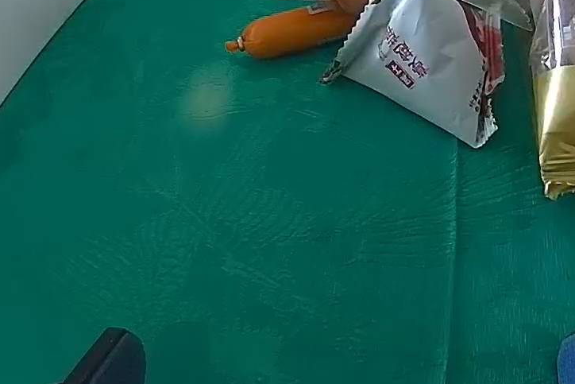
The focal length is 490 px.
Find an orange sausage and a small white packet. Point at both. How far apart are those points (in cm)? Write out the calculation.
Orange sausage: pixel (295, 30), depth ≈ 17.2 cm
Small white packet: pixel (422, 48), depth ≈ 13.3 cm
Gap across the image ≈ 4.4 cm
Depth gap = 17.2 - 13.3 = 3.9 cm
Distance = sqrt(gap across the image^2 + depth gap^2) = sqrt(4.4^2 + 3.9^2) = 5.9 cm
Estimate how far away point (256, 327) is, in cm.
12.1
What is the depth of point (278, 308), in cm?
12.4
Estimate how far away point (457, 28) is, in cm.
13.3
